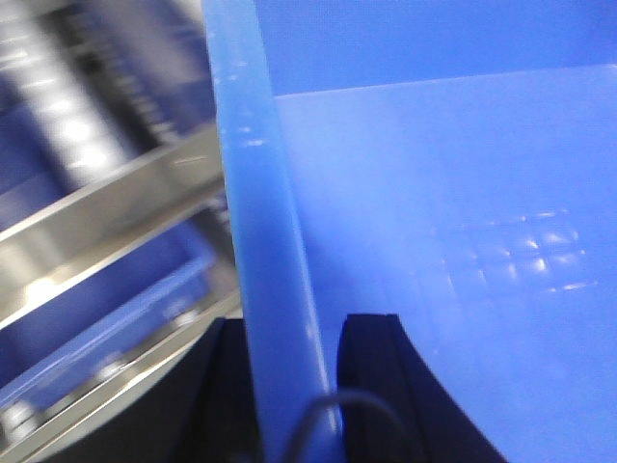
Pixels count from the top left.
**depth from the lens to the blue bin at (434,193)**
11.9 in, roughly.

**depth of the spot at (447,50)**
12.9 in, roughly.

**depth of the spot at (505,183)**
12.1 in, roughly.

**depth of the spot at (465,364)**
10.1 in, roughly.

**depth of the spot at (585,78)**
14.3 in, roughly.

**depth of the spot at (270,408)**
3.3 in, roughly.

